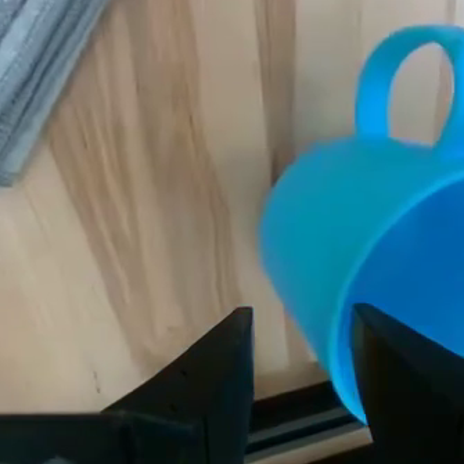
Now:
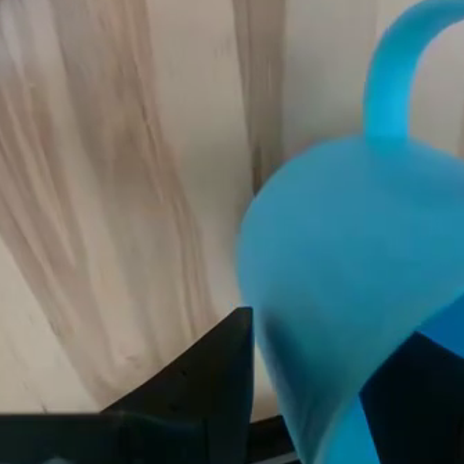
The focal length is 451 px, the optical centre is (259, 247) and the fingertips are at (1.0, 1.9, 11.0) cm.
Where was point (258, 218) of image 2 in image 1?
[274, 203]
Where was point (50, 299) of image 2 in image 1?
[110, 272]
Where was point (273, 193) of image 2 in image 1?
[285, 181]
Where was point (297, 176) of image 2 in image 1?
[303, 167]
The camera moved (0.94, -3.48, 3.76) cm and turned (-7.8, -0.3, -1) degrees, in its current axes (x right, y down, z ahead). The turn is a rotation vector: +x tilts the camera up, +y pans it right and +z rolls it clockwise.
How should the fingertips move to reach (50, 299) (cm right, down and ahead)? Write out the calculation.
Match in image 1: (110, 272)
Lens distortion: small
Corrected for the turn = (110, 272) rotated by (7.8, 0.3, 1) degrees = (112, 208)
Shift in y = 208 - 299 = -91 px
Pixels from centre = 208 - 247 = -39 px
Depth = (focal length * move down - pixels from centre * move ahead) / shift = (451 * (-3.48) - (-39) * 3.76) / (-91) = (-1569.48 - (-146.64)) / (-91) = -1422.84 / (-91) = 15.6 cm
Right of the camera = (x - centre x) * depth / focal length = (50 - 259) * 15.6 / 451 = -7.2 cm
Down from the camera = (y - centre y) * depth / focal length = (299 - 247) * 15.6 / 451 = 1.8 cm
From the fingertips = (right, down, depth) - fingertips = (-7.2, 1.8, 15.6) - (1.0, 1.9, 11.0) = (-8.2, -0.1, 4.6) cm
Between the fingers? no
